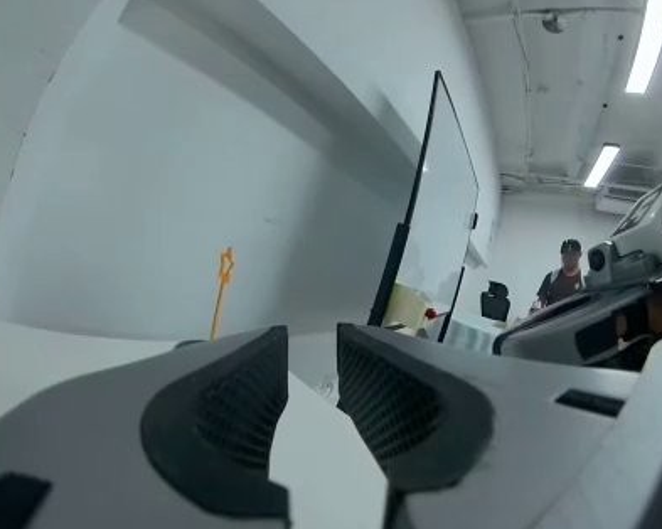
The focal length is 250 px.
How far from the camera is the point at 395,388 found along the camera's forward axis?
7.7 cm

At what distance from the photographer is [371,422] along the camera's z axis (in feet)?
0.290

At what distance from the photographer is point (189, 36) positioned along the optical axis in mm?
379

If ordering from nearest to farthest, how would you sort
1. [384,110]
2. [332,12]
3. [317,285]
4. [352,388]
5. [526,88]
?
[352,388]
[332,12]
[384,110]
[317,285]
[526,88]

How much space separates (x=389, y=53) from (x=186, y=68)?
0.725m

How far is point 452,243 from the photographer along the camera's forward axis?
1.269 metres

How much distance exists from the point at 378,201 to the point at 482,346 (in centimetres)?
150.4

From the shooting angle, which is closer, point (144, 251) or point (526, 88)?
point (144, 251)

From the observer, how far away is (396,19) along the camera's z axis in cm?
70.7

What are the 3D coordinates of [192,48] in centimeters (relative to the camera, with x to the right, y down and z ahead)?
(-31.9, -48.9, 39.8)

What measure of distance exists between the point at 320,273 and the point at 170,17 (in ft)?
3.080

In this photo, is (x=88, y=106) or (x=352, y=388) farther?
(x=88, y=106)

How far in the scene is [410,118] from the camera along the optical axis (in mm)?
934

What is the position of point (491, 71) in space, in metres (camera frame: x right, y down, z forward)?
(1.662, -1.805, 1.852)

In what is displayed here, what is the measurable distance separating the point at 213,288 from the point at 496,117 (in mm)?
3550

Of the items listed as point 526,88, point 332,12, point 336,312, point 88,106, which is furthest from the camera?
point 526,88

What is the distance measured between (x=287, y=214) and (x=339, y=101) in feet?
1.333

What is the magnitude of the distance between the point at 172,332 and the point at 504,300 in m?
3.542

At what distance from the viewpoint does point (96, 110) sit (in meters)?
0.316

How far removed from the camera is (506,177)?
3.971m

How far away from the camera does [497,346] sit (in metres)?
0.168

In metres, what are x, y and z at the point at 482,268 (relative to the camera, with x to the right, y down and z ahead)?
(2.810, 0.166, 4.481)

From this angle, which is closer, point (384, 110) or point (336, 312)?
point (384, 110)
